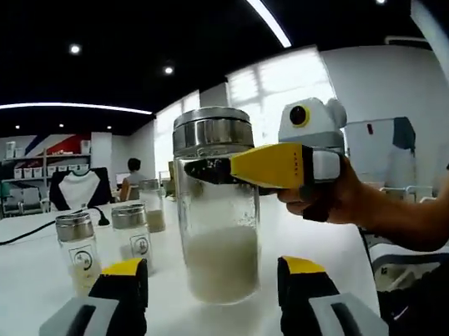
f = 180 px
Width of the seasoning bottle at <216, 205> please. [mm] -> 47 millimeters
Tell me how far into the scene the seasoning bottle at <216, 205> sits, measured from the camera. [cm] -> It's about 9.1 centimeters away.
